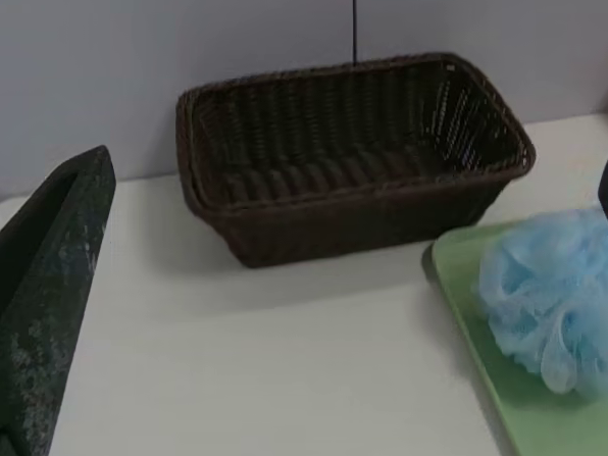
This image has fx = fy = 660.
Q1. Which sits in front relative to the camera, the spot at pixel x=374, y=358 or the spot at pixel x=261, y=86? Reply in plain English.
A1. It looks like the spot at pixel x=374, y=358 is nearer.

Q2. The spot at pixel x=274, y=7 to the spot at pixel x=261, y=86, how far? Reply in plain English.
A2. Just about 3.0 inches.

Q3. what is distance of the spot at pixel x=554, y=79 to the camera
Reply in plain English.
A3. Maybe 28.1 inches.

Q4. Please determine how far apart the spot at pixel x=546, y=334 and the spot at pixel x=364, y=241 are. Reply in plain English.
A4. Roughly 7.8 inches.

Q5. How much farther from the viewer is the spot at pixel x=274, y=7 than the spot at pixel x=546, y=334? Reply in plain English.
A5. The gap is 6.6 inches.

